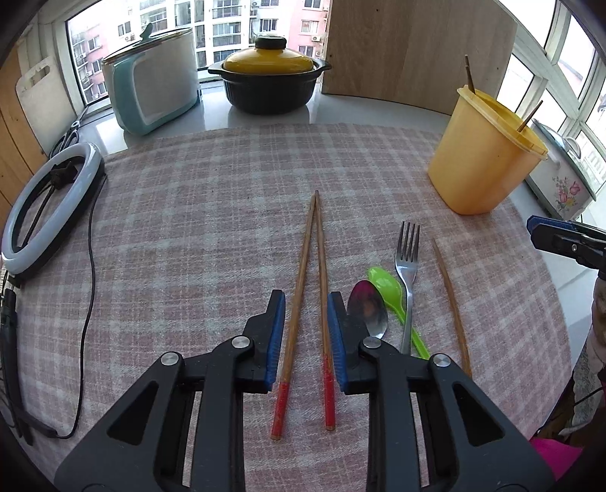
I want the one farther from the camera, the point at 489,134 or the point at 352,59.
My answer is the point at 352,59.

Estimate the camera's range to the point at 156,256.
Looks like 18.5 cm.

i need the depth for the point at 347,257
It's 20.8 cm away.

